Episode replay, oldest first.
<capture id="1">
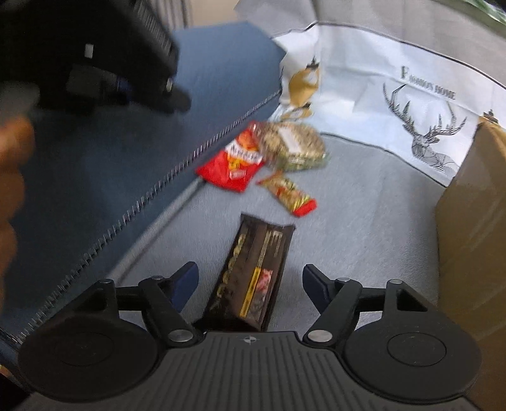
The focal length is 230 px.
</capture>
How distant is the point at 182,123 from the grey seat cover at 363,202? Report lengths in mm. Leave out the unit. 203
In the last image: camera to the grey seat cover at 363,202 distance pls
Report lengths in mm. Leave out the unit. 232
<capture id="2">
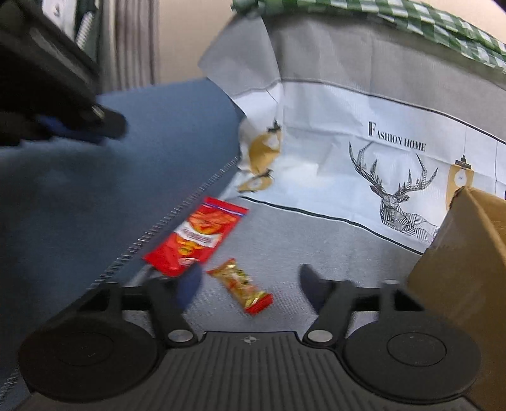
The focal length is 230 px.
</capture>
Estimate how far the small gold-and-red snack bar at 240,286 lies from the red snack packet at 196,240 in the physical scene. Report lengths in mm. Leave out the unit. 81
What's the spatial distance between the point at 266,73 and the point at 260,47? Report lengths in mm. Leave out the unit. 60
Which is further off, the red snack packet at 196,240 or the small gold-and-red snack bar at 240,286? red snack packet
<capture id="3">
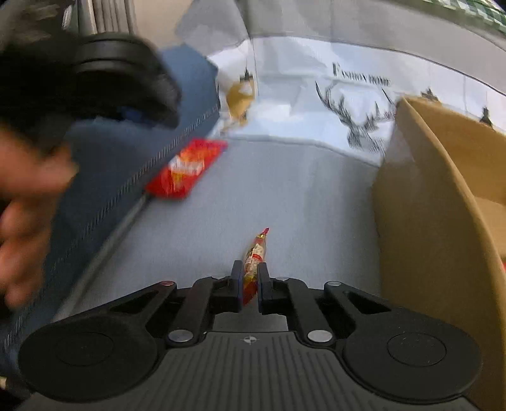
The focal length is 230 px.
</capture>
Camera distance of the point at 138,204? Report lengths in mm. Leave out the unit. 272
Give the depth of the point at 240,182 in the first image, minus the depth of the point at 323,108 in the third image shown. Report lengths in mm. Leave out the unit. -170
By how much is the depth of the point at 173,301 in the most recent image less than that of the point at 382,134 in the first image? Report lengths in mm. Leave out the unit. 250
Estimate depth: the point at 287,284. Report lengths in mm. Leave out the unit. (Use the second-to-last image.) 221
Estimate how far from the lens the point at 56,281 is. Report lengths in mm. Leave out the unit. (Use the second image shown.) 120
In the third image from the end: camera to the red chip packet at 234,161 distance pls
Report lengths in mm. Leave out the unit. 279
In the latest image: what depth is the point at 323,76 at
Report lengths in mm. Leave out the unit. 399
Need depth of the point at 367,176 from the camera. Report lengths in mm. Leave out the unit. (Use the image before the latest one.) 393
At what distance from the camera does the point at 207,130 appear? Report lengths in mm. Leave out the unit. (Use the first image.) 259
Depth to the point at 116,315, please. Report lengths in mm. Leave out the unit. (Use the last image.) 61
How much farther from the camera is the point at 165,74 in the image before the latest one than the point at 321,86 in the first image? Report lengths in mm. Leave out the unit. 298
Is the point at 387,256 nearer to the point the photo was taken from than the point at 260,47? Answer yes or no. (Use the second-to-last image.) Yes.
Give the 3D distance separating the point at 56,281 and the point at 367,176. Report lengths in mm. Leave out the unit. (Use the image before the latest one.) 459
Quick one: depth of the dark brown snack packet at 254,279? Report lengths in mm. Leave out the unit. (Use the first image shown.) 165
